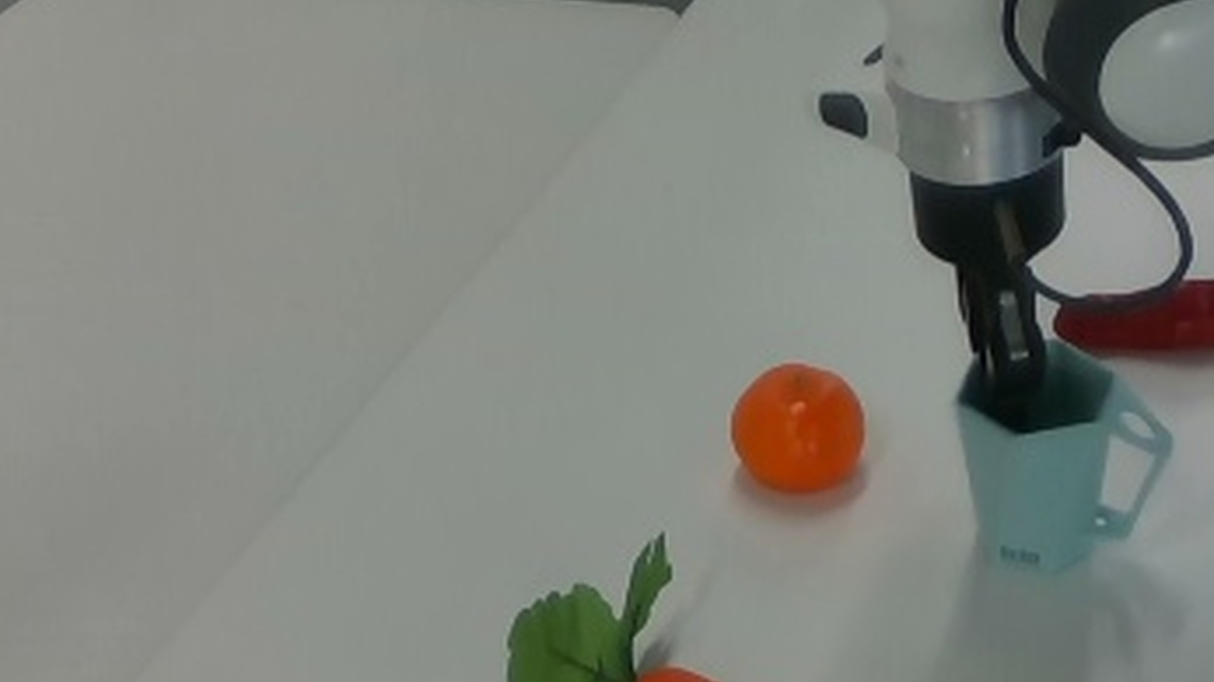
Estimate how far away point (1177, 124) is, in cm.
85.8
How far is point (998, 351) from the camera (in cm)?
104.1
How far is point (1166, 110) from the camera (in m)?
0.854
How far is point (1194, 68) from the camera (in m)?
0.840
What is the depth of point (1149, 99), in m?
0.852
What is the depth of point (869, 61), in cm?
102.5
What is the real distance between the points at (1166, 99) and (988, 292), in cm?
20.7
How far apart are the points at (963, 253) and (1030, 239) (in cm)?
3.2
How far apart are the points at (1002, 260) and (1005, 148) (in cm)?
6.8
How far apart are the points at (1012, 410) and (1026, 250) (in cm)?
11.6
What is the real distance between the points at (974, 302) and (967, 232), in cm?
5.6
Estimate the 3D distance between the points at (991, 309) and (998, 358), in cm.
2.5
